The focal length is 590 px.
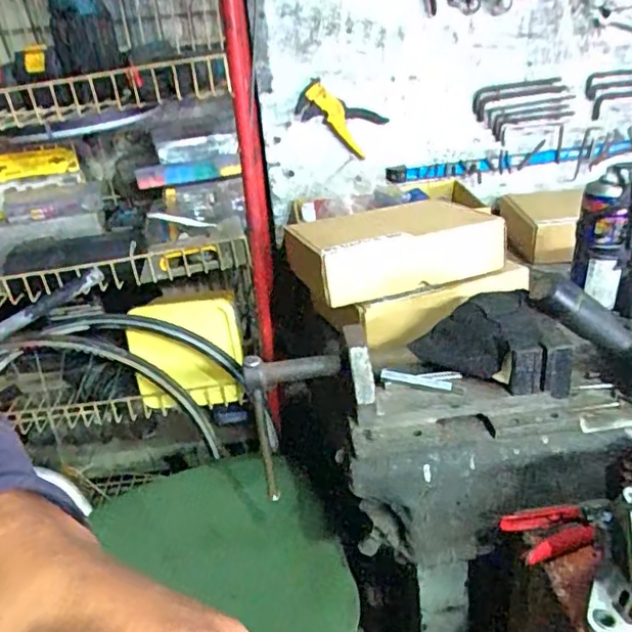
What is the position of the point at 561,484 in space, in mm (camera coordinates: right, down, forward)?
(281, 192, 675)

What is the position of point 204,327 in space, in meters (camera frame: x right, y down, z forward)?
(-0.205, 0.022, 1.086)

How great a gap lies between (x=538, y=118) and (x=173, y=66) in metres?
0.78

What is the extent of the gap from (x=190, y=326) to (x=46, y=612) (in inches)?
35.74

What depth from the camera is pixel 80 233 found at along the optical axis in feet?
3.49

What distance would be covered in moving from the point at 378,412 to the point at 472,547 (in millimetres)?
200

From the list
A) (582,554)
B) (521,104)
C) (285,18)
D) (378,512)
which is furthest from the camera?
(521,104)

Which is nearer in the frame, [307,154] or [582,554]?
[582,554]

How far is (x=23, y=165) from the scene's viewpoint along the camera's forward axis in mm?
1115

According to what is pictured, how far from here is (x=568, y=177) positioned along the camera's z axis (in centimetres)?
125.6

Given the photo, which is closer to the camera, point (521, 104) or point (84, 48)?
point (84, 48)

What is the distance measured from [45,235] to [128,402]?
334 mm

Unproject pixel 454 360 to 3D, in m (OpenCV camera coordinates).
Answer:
(0.166, 0.053, 0.710)

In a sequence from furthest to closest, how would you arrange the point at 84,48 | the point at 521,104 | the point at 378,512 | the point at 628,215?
the point at 521,104 > the point at 84,48 > the point at 628,215 > the point at 378,512

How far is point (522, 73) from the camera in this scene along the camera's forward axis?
3.814ft

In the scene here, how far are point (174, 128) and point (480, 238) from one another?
69.4cm

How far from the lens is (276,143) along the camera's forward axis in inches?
46.61

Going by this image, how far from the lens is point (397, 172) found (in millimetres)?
1212

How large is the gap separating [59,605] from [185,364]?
36.88 inches

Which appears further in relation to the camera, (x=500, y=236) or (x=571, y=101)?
(x=571, y=101)

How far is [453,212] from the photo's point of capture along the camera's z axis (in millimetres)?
961

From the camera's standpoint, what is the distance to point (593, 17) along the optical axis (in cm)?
116.3

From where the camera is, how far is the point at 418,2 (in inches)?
43.01
